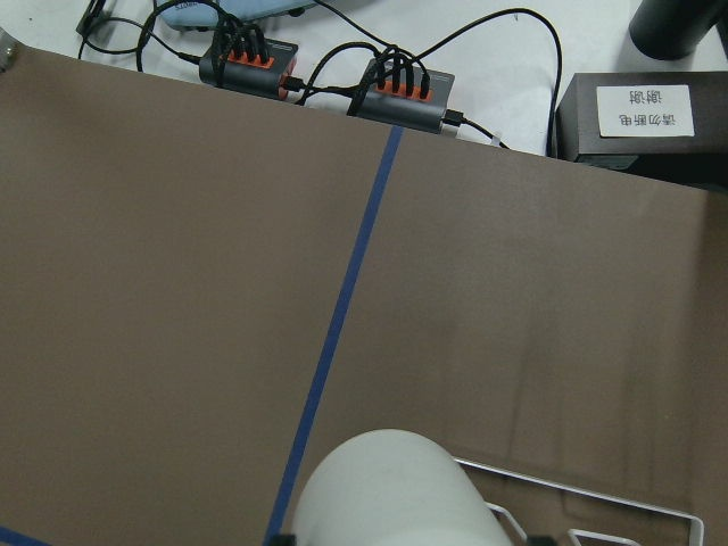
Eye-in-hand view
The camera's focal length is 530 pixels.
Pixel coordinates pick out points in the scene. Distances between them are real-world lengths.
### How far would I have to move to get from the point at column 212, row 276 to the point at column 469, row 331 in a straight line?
I'd say 21.2 centimetres.

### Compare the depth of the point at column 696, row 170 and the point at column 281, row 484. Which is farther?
the point at column 696, row 170

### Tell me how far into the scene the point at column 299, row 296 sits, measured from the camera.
Depth: 42.3 centimetres.

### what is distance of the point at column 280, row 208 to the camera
Its depth is about 44.1 centimetres.

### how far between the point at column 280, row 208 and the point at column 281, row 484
roughly 21.7 centimetres

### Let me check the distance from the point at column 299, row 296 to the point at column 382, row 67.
It's about 24.4 centimetres.

